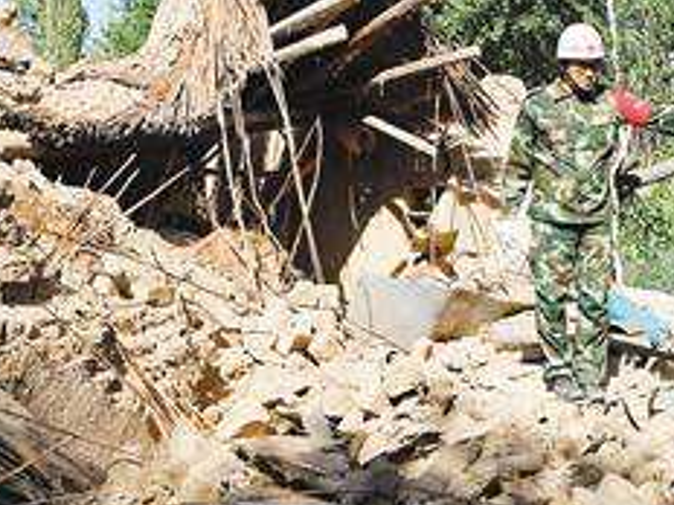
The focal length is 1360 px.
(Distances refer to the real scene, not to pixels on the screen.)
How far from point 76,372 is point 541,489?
5.43ft

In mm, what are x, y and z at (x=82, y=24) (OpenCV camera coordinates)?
(-5117, -4630, 29606)

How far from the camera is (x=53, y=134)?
6898 mm

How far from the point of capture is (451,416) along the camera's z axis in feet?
17.3

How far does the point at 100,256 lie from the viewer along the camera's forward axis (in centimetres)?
614

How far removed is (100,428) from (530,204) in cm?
265

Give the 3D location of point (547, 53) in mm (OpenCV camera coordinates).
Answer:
(2973, -2813, 19299)

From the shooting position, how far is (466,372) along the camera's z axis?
253 inches

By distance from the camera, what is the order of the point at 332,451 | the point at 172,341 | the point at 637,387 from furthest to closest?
the point at 637,387
the point at 172,341
the point at 332,451

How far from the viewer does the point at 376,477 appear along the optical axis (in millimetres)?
4463

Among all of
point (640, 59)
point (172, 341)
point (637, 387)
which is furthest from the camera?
point (640, 59)

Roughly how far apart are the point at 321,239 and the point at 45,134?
104 inches

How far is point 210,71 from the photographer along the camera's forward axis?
7.42 meters

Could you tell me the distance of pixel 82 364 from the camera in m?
4.90

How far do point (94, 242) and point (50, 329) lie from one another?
1413 millimetres

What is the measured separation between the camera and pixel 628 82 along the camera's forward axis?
20253mm

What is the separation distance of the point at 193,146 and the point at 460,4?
442 inches

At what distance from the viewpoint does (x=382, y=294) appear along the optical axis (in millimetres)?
6928

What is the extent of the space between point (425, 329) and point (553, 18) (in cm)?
1298

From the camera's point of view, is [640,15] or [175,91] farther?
[640,15]

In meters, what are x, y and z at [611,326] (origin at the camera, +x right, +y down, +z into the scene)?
(1.42, 0.38, 6.97)

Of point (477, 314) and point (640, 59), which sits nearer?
point (477, 314)

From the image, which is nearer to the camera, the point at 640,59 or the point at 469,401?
the point at 469,401
